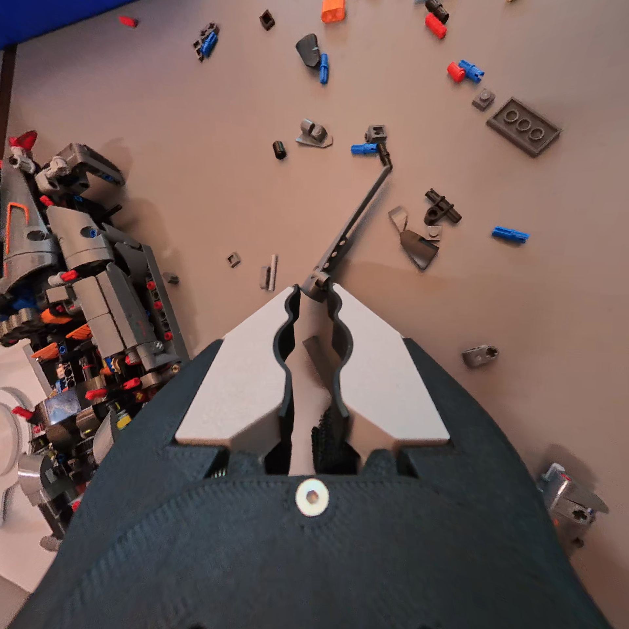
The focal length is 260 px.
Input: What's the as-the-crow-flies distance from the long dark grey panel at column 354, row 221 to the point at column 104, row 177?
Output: 7.7 inches
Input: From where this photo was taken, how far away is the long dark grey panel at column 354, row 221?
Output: 6.0 inches
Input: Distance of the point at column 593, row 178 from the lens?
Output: 5.2 inches
